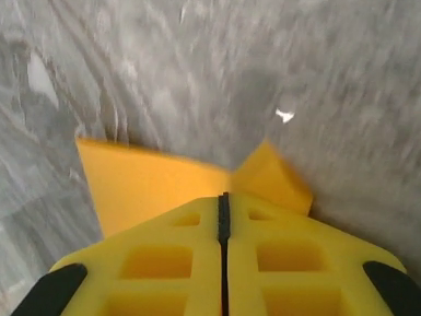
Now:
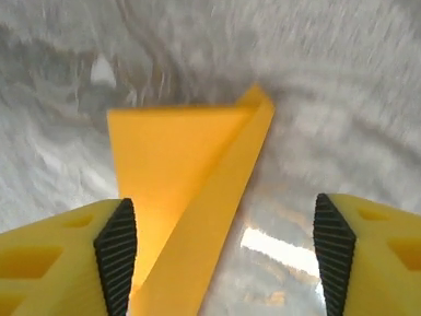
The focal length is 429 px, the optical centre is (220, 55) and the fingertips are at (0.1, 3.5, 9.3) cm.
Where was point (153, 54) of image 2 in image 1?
[97, 71]
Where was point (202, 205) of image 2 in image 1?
out of view
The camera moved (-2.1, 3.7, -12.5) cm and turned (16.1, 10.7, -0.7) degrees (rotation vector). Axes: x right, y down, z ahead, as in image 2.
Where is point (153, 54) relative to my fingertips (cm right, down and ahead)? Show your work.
Same point in image 1: (97, 71)
Lens distortion: small
With the camera's turn undone = (97, 71) rotated by (-16.1, -10.7, 0.7) degrees = (-7, 201)
Disparity in x = -7 − 153 = -160 px
Pixels from centre = -7 − 220 = -227 px
Depth = (focal length × move right − pixels from centre × move ahead) ÷ disparity = (429 × (-2.1) − (-227) × (-12.5)) ÷ (-160) = (-900.9 − 2837.5) ÷ (-160) = -3738.4 ÷ (-160) = 23.4 cm
Right of the camera = (x − centre x) × depth ÷ focal length = (153 − 220) × 23.4 ÷ 429 = -3.7 cm
Down from the camera = (y − centre y) × depth ÷ focal length = (54 − 55) × 23.4 ÷ 429 = -0.1 cm
Offset = (right, down, depth) − fingertips = (-3.7, -0.1, 23.4) − (0.1, 3.5, 9.3) = (-3.8, -3.6, 14.1) cm
Between the fingers? no
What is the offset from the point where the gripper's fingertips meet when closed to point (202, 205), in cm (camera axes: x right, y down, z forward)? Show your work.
Same point in image 1: out of view, so can't triangulate
Estimated depth ≈ 18.5 cm
Right of the camera = (x − centre x) × depth ÷ focal length = (202 − 220) × 18.5 ÷ 429 = -0.8 cm
Down from the camera = (y − centre y) × depth ÷ focal length = (205 − 55) × 18.5 ÷ 429 = 6.5 cm
Offset = (right, down, depth) − fingertips = (-0.8, 6.5, 18.5) − (0.1, 3.5, 9.3) = (-0.9, 3.0, 9.2) cm
Between the fingers? no
